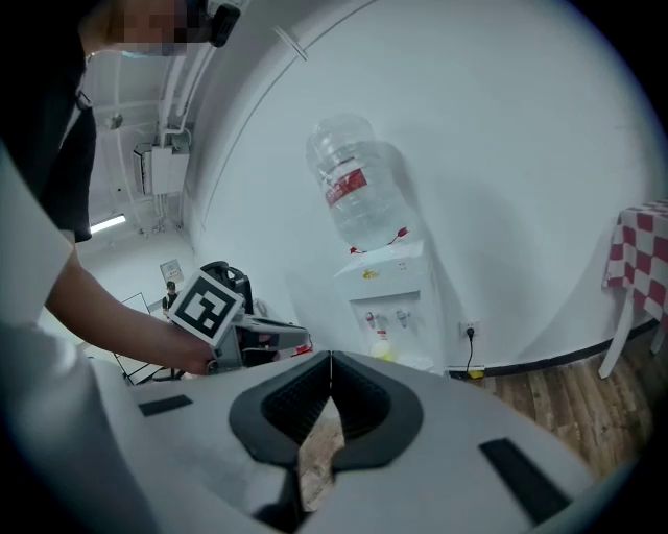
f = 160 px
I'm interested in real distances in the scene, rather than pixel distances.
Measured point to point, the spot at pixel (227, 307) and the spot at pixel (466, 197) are 701 millimeters apart.
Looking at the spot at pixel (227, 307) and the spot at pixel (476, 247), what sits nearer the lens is the spot at pixel (227, 307).
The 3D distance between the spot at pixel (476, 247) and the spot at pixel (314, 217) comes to 742 millimeters.
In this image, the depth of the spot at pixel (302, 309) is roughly 1160 millimeters.
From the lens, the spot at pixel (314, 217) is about 811 millimeters away.
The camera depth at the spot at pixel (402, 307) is 439 millimeters.
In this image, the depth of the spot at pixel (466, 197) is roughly 427 millimeters.
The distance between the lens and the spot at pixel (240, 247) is 1394 millimeters.
